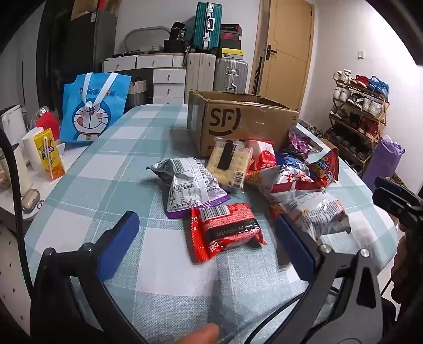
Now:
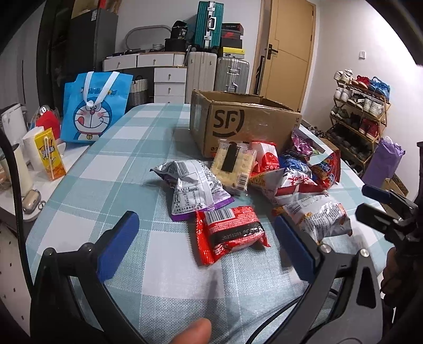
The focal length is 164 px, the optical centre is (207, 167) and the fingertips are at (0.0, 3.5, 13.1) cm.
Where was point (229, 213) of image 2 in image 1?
[224, 209]
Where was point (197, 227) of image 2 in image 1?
[192, 223]
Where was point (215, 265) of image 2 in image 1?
[210, 262]
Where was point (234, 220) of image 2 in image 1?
[229, 216]
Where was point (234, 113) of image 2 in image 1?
[230, 112]
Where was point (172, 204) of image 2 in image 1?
[167, 201]
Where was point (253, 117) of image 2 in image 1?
[250, 115]
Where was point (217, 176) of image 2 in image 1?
[213, 173]
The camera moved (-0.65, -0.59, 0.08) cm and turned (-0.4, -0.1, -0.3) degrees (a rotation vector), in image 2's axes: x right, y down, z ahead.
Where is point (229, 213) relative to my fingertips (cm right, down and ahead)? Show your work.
Match in image 1: (224, 209)
Lens distortion: small
With the camera's turn undone = (224, 209) rotated by (0.4, 0.1, 0.3) degrees = (224, 208)
Shift in x = 224 - 229 = -5 px, too small to triangulate
Estimated depth ≈ 20.9 cm
Right of the camera ≈ 2.9 cm
Down from the camera ≈ 6.1 cm
Offset = (right, down, depth) - fingertips = (2.9, 6.1, 20.9) - (0.0, 3.5, 13.1) = (2.9, 2.6, 7.8) cm
Would closing now pinch that exact spot? no
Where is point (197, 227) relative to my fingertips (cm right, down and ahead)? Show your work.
Match in image 1: (192, 223)
Lens distortion: small
With the camera's turn undone = (192, 223) rotated by (0.4, 0.1, 0.3) degrees = (192, 222)
Shift in x = 192 - 197 = -5 px, too small to triangulate
Estimated depth ≈ 20.4 cm
Right of the camera ≈ -1.3 cm
Down from the camera ≈ 7.8 cm
Offset = (right, down, depth) - fingertips = (-1.3, 7.8, 20.4) - (0.0, 3.5, 13.1) = (-1.3, 4.3, 7.3) cm
Would closing now pinch that exact spot? no
